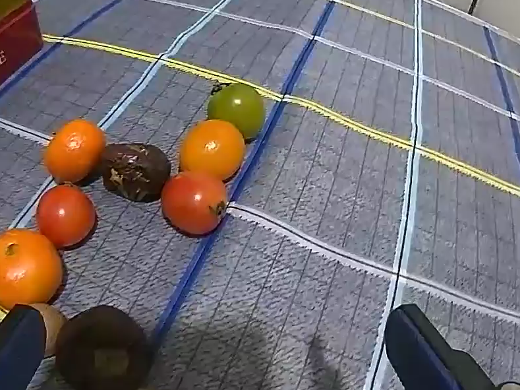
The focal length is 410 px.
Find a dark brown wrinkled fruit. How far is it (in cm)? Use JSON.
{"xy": [103, 350], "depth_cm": 14.7}
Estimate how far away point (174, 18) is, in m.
0.363
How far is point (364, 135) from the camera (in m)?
0.270
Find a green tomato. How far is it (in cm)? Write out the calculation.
Position in the image: (234, 103)
Edge pixels: (213, 93), (264, 121)
Size in pixels = √((264 − 213)² + (121 − 93)²) = 58 px
Physical size ≈ 3.5 cm
Distance = focal length × physical size / size in pixels = 410 × 3.5 / 58 = 24.7 cm
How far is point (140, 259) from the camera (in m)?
0.202
